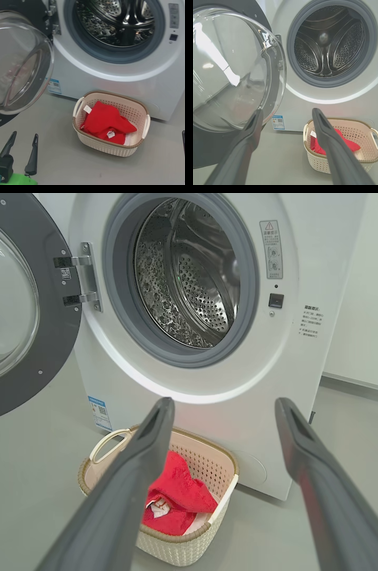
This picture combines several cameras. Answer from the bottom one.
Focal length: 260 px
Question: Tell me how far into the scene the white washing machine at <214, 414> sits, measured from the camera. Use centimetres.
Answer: 51.4

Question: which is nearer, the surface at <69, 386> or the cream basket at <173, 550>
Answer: cream basket at <173, 550>

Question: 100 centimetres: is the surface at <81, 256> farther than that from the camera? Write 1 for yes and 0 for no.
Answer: 0

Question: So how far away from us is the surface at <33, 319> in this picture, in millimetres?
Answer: 484

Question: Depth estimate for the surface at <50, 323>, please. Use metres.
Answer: 0.509

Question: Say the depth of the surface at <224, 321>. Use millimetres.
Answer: 790

